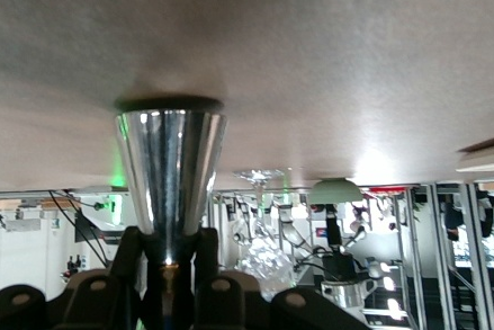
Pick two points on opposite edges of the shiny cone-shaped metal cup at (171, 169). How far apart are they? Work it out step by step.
Actual size ~ 4.9 cm
Opposite edges: (171, 109), (171, 262)
Size in pixels = 262 - 109 = 153 px
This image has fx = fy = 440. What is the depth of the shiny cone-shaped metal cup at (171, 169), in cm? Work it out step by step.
Distance from the camera = focal length * actual size / size in pixels = 440 * 4.9 / 153 = 14.1 cm
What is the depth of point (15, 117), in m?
0.151
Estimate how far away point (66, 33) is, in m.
0.076
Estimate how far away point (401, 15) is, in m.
0.074
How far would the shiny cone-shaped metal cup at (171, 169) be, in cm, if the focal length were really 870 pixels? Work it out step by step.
Distance from the camera = focal length * actual size / size in pixels = 870 * 4.9 / 153 = 27.9 cm
